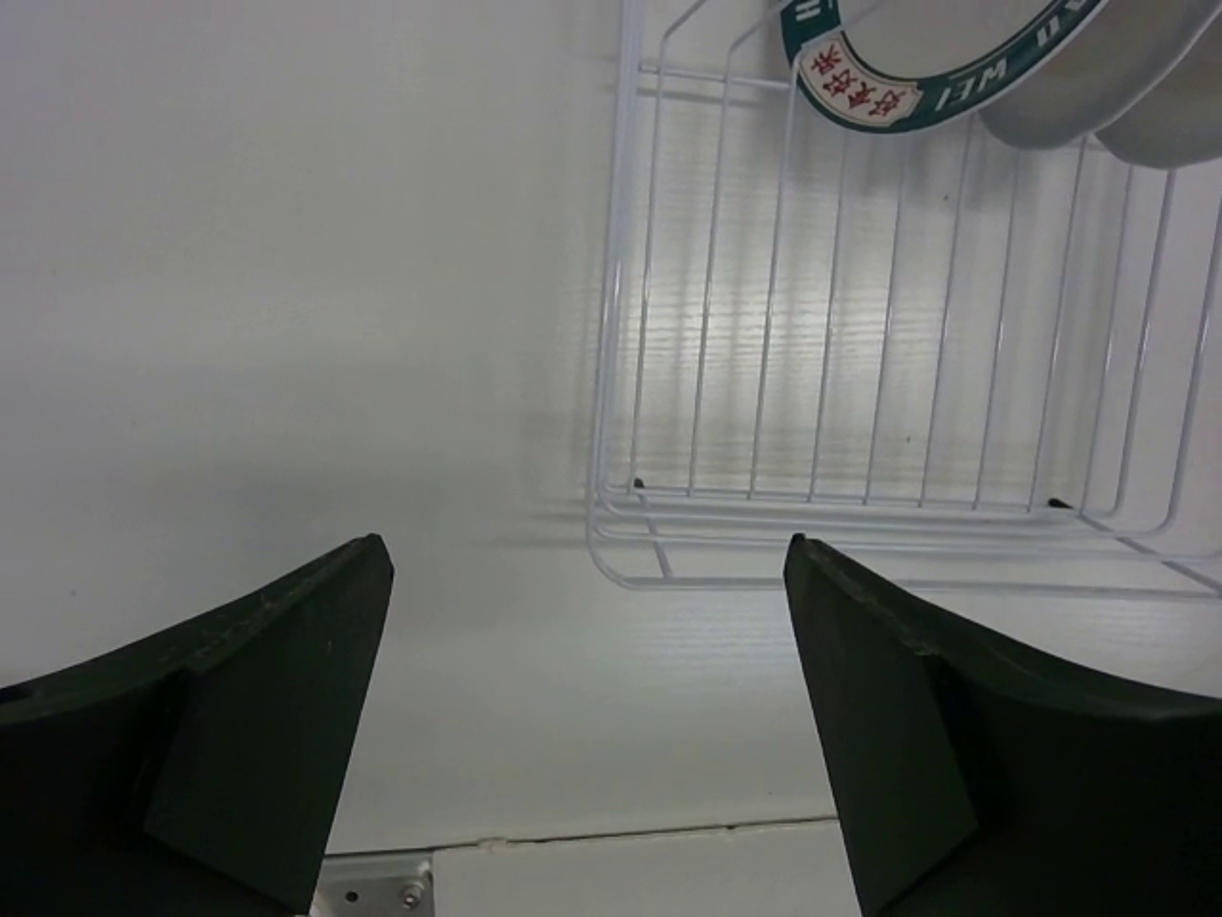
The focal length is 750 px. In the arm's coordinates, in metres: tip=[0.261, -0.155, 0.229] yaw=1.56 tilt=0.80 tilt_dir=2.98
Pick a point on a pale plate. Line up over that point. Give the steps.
Pale plate: at (884, 65)
Going straight down, the gripper lands at: (535, 461)
Error right in the picture ≈ 0.144 m
Error up in the picture ≈ 0.167 m
Picture right, in the arm's axes = (cos(yaw), sin(yaw)) = (cos(1.56), sin(1.56)) = (0.011, 1.000)
Picture up, in the arm's axes = (-sin(yaw), cos(yaw)) = (-1.000, 0.011)
Move = error right · picture right + error up · picture up = 0.144 · (0.011, 1.000) + 0.167 · (-1.000, 0.011) = (-0.165, 0.146) m
Goal = tip + move = (0.261, -0.155) + (-0.165, 0.146) = (0.096, -0.009) m
Length of the move = √((-0.165)² + 0.146²) = 0.220 m
Already lined up (within 0.02 m)? 0.220 ≥ 0.02, so no
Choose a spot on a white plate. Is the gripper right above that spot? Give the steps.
White plate: at (1135, 39)
Going straight down, the gripper lands at: (535, 461)
Error right in the picture ≈ 0.203 m
Error up in the picture ≈ 0.152 m
Picture right, in the arm's axes = (cos(yaw), sin(yaw)) = (cos(1.56), sin(1.56)) = (0.011, 1.000)
Picture up, in the arm's axes = (-sin(yaw), cos(yaw)) = (-1.000, 0.011)
Move = error right · picture right + error up · picture up = 0.203 · (0.011, 1.000) + 0.152 · (-1.000, 0.011) = (-0.150, 0.205) m
Goal = tip + move = (0.261, -0.155) + (-0.150, 0.205) = (0.111, 0.050) m
Length of the move = √((-0.150)² + 0.205²) = 0.254 m
Lined up (within 0.02 m)? 0.254 ≥ 0.02, so no
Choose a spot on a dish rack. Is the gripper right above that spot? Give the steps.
Dish rack: at (923, 352)
Going straight down, the gripper lands at: (535, 461)
Error right in the picture ≈ 0.202 m
Error up in the picture ≈ 0.052 m
Picture right, in the arm's axes = (cos(yaw), sin(yaw)) = (cos(1.56), sin(1.56)) = (0.011, 1.000)
Picture up, in the arm's axes = (-sin(yaw), cos(yaw)) = (-1.000, 0.011)
Move = error right · picture right + error up · picture up = 0.202 · (0.011, 1.000) + 0.052 · (-1.000, 0.011) = (-0.050, 0.203) m
Goal = tip + move = (0.261, -0.155) + (-0.050, 0.203) = (0.211, 0.048) m
Length of the move = √((-0.050)² + 0.203²) = 0.209 m
Lined up (within 0.02 m)? 0.209 ≥ 0.02, so no
